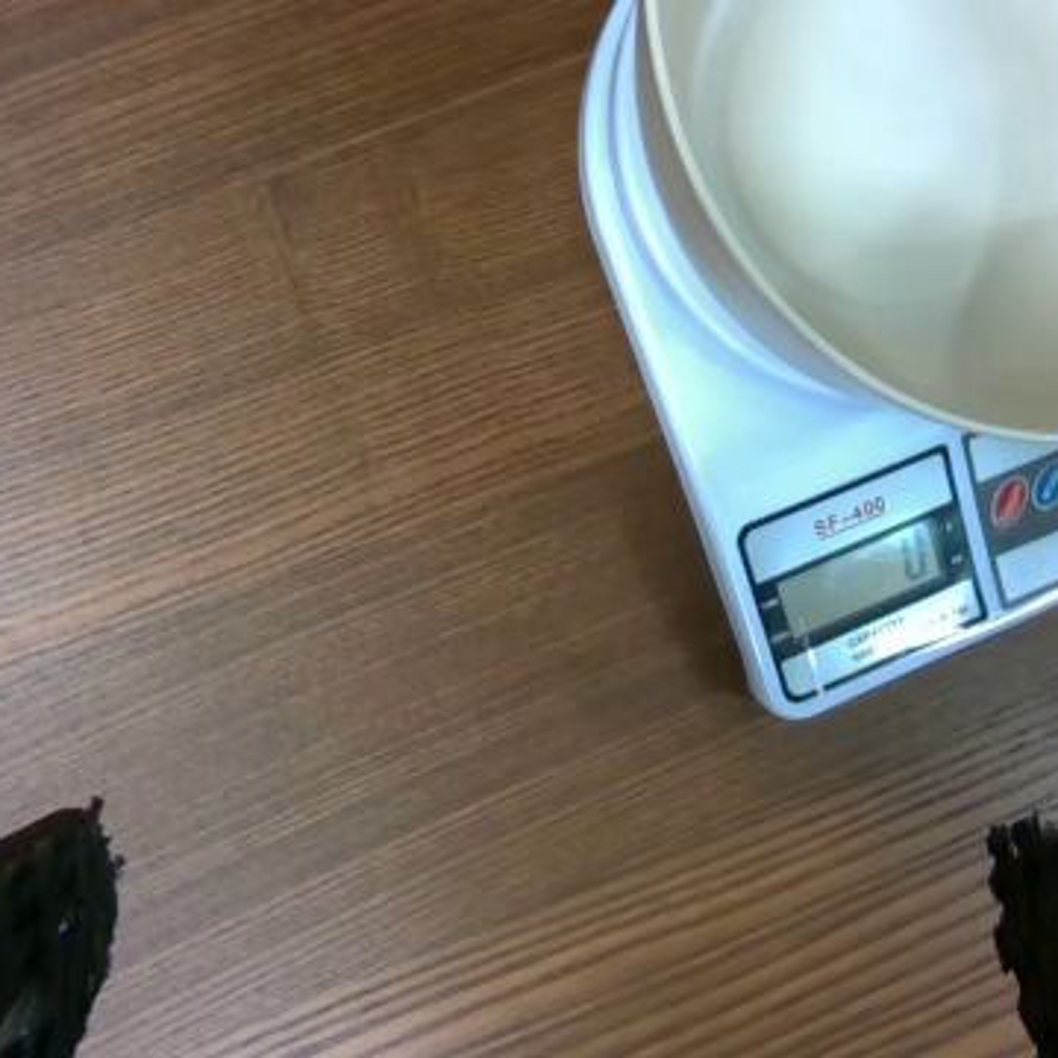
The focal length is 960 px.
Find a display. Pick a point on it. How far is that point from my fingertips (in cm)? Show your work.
Where the fingertips would meet: pixel (569, 870), depth: about 9.5 cm
Display: pixel (880, 571), depth: about 27.4 cm
Forward = object depth - fingertip depth = 27.4 - 9.5 = 17.9 cm
Right of the fingertips: about 8.8 cm
Down from the fingertips: about -2.2 cm
Distance = sqrt(forward^2 + right^2 + down^2) = sqrt(17.9^2 + 8.8^2 + (-2.2)^2) = 20.1 cm
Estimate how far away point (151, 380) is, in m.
0.253
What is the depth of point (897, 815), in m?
0.300
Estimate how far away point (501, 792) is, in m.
0.276
